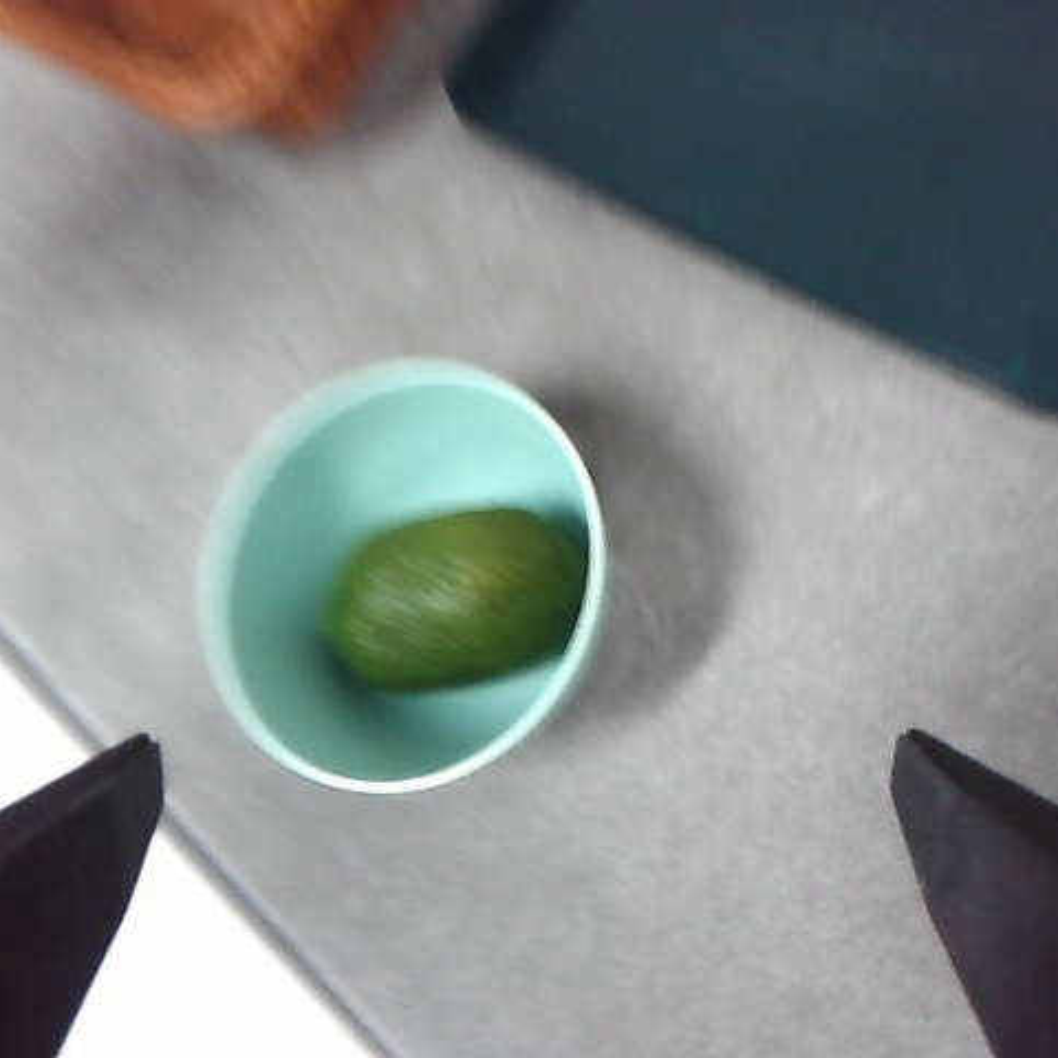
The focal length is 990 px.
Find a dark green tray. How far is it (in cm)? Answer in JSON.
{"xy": [981, 177], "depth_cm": 29.7}
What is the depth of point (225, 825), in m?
0.331
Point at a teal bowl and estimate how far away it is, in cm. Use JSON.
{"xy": [400, 441], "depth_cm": 30.8}
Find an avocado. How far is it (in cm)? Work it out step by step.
Pixel: (448, 600)
Edges: (439, 516), (471, 680)
Apparent span = √((471 − 439)² + (680 − 516)²) = 167 px
Actual span ≈ 4.8 cm
Distance from the camera = focal length × actual span ÷ apparent span = 990 × 4.8 ÷ 167 = 28.5 cm
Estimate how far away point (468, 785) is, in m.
0.307
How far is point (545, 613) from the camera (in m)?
0.280
